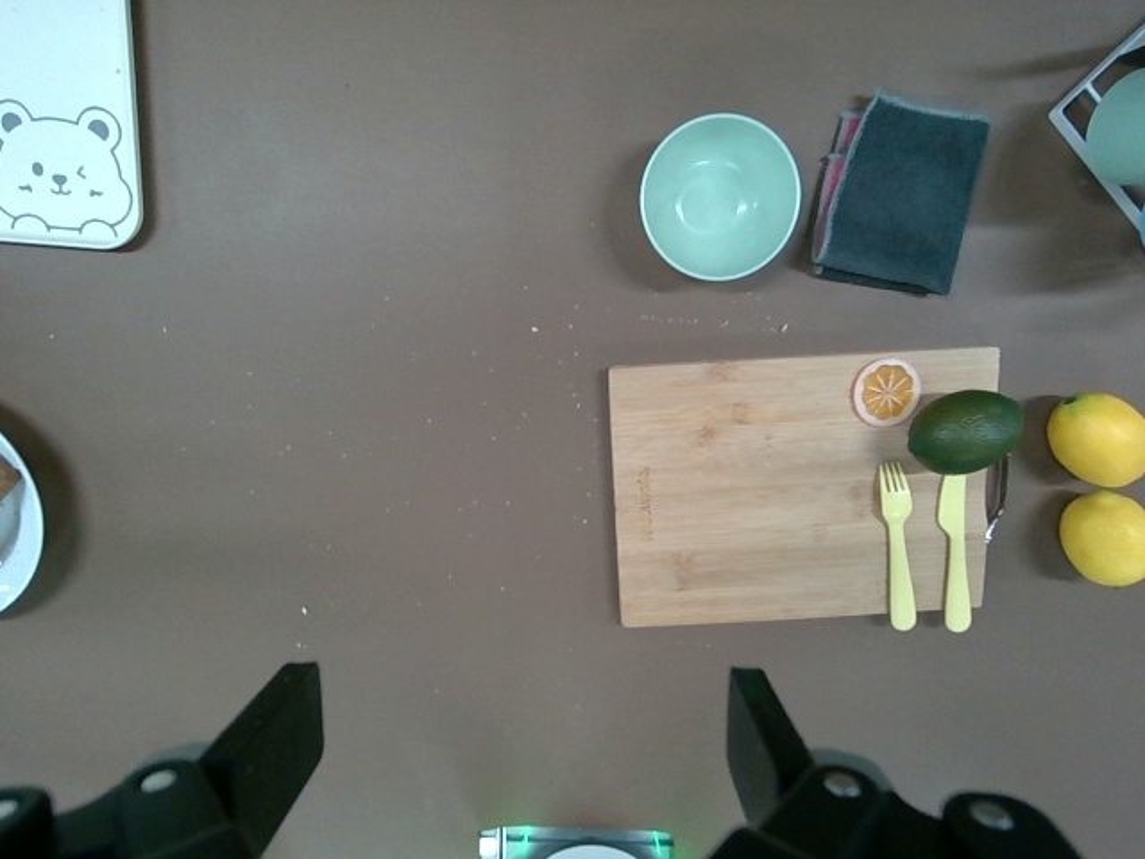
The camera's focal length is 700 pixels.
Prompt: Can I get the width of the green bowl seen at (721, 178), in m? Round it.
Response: about 0.12 m

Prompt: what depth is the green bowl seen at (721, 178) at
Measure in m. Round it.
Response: about 0.54 m

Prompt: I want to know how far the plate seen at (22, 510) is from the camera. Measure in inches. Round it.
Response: about 24 in

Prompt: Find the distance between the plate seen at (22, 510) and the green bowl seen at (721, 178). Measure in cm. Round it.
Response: about 66 cm

